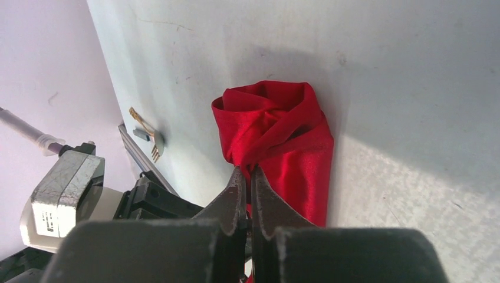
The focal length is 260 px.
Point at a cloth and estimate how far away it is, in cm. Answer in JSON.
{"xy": [275, 134], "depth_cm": 12.7}
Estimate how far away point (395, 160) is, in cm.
12.5
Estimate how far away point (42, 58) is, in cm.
53.2
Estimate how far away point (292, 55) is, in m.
0.15
